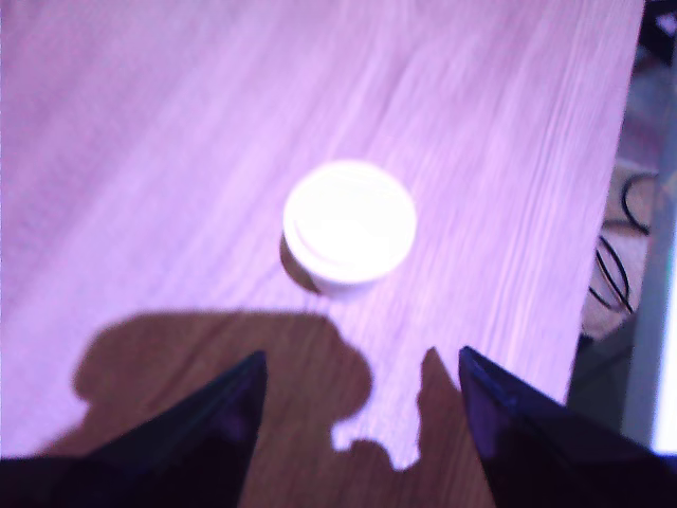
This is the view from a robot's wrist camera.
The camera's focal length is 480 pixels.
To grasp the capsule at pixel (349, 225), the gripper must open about 38 mm.
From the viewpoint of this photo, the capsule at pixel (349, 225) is 132 mm away.
